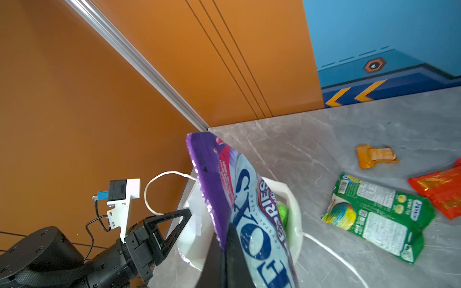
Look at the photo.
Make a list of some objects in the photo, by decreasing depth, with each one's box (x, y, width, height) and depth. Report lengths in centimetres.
- orange wrapped snack: [356, 145, 44, 24]; 42.8 cm
- green package: [322, 173, 113, 91]; 33.5 cm

